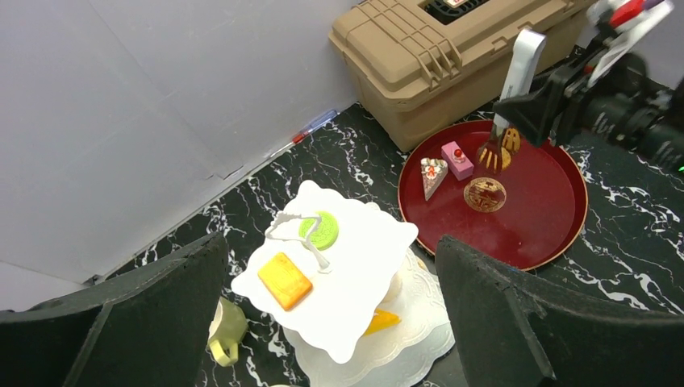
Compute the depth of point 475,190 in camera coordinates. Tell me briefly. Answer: Approximately 24.6in.
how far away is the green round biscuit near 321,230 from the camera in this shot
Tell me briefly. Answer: 14.7in.
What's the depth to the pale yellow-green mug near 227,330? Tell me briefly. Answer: 21.0in or so.
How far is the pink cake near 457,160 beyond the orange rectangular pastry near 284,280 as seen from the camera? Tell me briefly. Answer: The pink cake near 457,160 sits 10.7in further back.
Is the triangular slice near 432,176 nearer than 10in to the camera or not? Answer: No
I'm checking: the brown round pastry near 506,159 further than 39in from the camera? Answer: No
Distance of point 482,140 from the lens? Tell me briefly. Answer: 26.4in.
